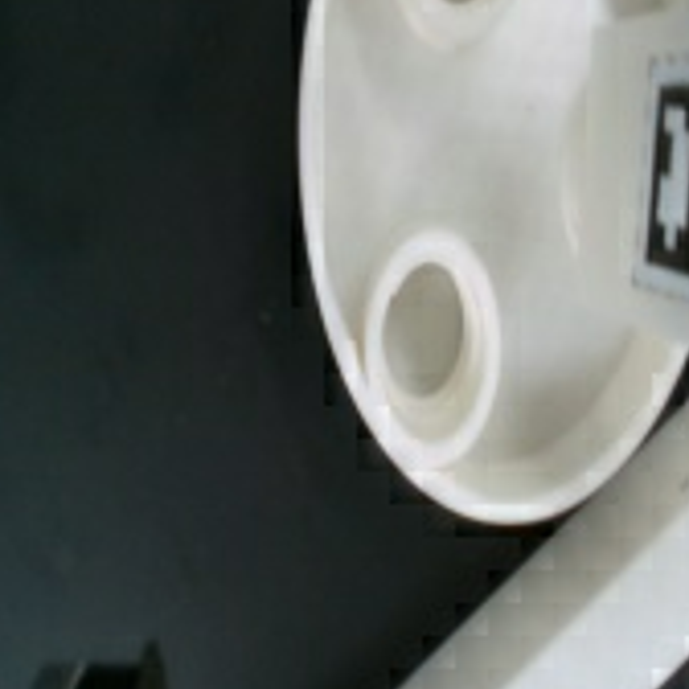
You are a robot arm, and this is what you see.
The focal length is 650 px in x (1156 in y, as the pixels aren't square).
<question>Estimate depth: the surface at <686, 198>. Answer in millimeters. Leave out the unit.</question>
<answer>124</answer>
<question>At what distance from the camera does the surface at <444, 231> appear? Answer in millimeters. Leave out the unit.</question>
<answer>165</answer>
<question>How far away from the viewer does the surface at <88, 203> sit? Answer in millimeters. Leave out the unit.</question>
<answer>177</answer>
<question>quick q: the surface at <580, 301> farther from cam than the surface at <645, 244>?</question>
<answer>yes</answer>
